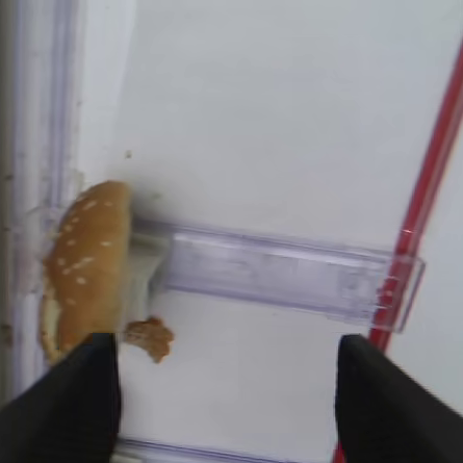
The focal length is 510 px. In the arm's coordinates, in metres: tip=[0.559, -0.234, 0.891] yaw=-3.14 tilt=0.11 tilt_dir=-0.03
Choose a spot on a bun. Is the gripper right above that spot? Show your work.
Bun: at (85, 278)
Where the gripper would land: (254, 210)
Offset right in the image ≈ -0.050 m
Offset up in the image ≈ 0.000 m
Image right, in the arm's axes = (cos(yaw), sin(yaw)) = (cos(-3.14), sin(-3.14)) = (-1.000, -0.002)
Image up, in the arm's axes = (-sin(yaw), cos(yaw)) = (0.002, -1.000)
Move = offset right × image right + offset up × image up = -0.050 × (-1.000, -0.002) + 0.000 × (0.002, -1.000) = (0.050, 0.000) m
New position = tip + move = (0.559, -0.234) + (0.050, 0.000) = (0.609, -0.234) m
Distance to move = √(0.050² + 0.000²) = 0.050 m
Lined up (within 0.02 m)? 0.050 ≥ 0.02, so no
